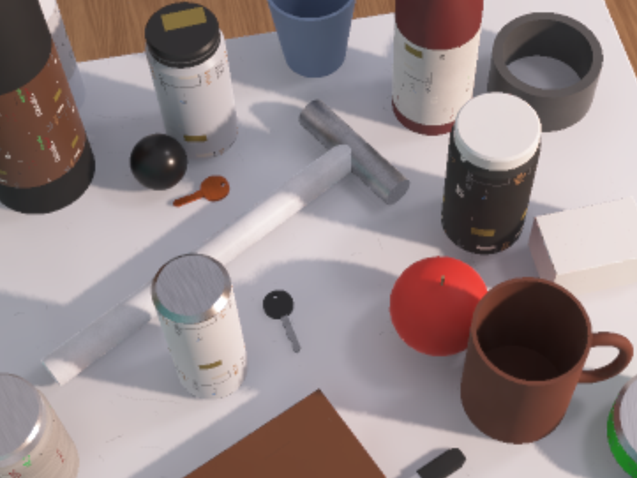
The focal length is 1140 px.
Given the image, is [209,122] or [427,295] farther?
[209,122]

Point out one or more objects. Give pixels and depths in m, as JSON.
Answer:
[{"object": "jar", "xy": [13, 443], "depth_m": 0.733}, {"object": "bottle", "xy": [436, 37], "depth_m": 0.866}, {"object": "key", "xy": [281, 311], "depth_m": 0.889}, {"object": "mug", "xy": [530, 348], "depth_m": 0.863}]

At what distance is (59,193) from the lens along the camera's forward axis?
931 mm

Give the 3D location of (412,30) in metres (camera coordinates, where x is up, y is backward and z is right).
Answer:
(0.159, -0.871, 0.072)

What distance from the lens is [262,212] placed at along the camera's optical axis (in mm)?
910

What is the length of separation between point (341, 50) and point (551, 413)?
377mm

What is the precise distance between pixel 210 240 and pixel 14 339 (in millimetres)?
168

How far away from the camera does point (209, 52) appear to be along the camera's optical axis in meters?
0.861

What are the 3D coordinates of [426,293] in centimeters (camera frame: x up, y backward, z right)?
(-3.9, -82.0, 7.8)

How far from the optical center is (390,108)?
99.1 centimetres

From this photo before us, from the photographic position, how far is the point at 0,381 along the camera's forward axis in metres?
0.755

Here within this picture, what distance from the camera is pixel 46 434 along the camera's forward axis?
754 mm

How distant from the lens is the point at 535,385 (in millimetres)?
738

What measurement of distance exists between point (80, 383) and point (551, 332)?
1.161 ft

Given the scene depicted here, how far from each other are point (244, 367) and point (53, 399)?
146 mm

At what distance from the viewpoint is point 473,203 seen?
2.780 feet
